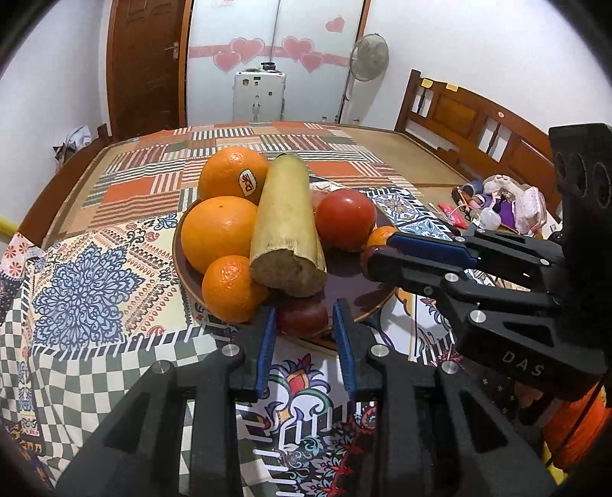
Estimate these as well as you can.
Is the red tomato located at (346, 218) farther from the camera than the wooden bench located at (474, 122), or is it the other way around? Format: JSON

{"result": "wooden bench"}

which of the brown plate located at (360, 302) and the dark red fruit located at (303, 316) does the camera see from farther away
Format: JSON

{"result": "brown plate"}

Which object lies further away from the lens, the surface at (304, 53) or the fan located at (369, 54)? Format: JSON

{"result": "surface at (304, 53)"}

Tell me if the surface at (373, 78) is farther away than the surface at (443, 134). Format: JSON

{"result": true}

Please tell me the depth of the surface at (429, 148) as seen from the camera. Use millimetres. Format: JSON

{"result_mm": 1315}

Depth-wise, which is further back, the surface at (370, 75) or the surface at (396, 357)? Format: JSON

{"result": "surface at (370, 75)"}

